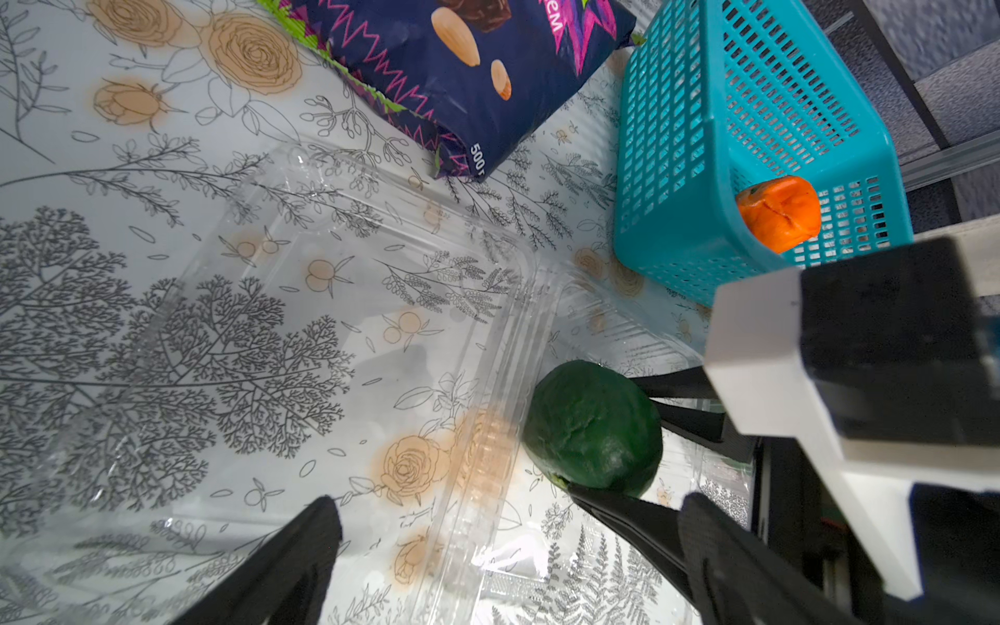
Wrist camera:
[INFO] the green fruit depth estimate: 0.16 metres
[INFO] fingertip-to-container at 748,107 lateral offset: 0.25 metres right
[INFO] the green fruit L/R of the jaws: Right
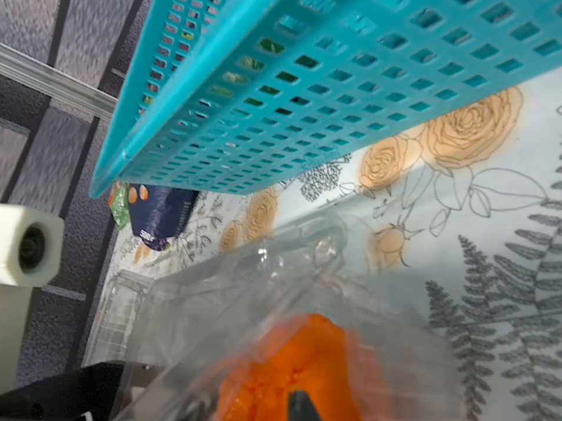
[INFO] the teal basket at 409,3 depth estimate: 0.10 metres
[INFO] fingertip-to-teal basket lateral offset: 0.04 metres right
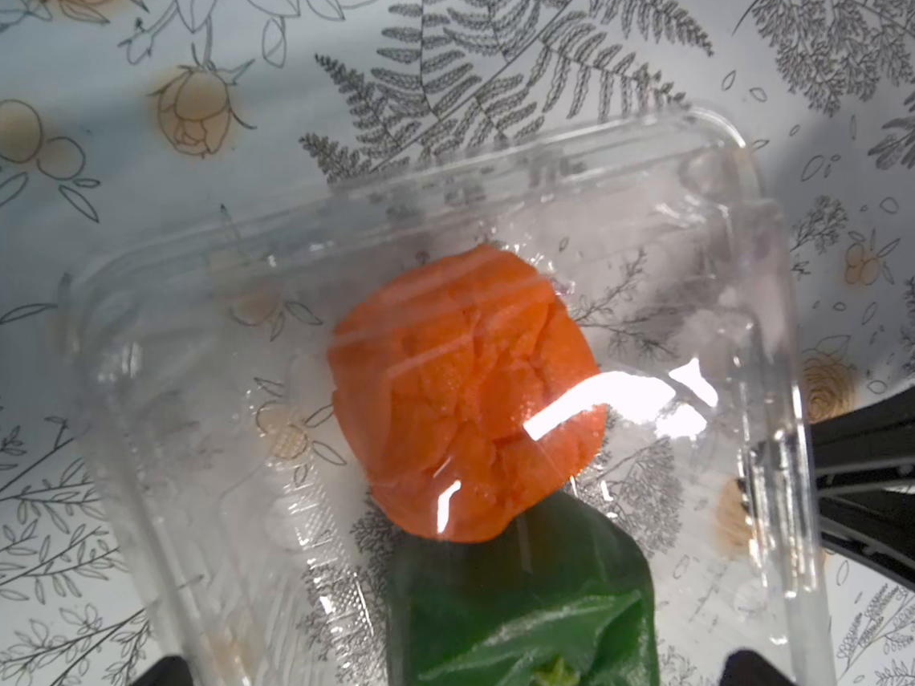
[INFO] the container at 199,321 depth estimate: 0.14 metres
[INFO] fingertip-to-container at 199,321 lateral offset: 0.06 metres left
